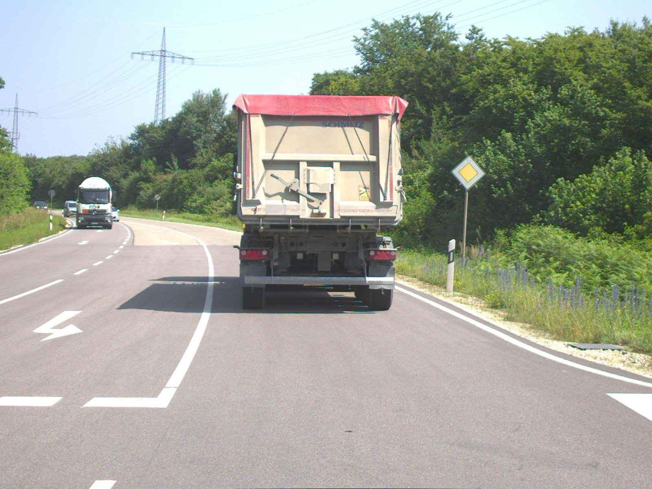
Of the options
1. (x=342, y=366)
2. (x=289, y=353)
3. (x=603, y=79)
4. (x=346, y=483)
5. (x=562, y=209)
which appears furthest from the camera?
(x=603, y=79)

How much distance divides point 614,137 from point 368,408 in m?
38.7

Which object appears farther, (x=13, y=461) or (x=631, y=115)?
(x=631, y=115)

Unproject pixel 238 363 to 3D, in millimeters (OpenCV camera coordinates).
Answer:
(-910, 1232, 14582)

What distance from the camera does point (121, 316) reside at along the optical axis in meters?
20.9

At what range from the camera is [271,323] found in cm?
1982

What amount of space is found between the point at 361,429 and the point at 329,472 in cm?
171

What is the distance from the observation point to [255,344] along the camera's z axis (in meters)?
16.8

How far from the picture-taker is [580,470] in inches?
348

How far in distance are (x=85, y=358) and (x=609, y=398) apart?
5.74 metres

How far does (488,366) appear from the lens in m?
14.8

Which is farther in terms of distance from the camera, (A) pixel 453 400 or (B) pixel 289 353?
(B) pixel 289 353

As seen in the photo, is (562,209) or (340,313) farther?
(562,209)

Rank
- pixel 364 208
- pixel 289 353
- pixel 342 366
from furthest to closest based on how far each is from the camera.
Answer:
pixel 364 208 > pixel 289 353 > pixel 342 366

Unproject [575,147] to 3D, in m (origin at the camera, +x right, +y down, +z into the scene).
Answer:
(8.99, -3.48, 50.14)

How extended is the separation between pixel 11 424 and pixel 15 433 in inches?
12.4

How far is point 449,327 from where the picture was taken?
19639mm

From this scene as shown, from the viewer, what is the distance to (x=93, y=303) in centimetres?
2370

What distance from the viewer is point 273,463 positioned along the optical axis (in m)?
8.91

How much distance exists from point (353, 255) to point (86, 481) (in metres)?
14.2

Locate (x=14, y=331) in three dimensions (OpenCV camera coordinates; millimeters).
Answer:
(-4030, 1121, 18094)

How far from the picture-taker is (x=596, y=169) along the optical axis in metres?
48.0

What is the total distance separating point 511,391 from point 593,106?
36.9 m
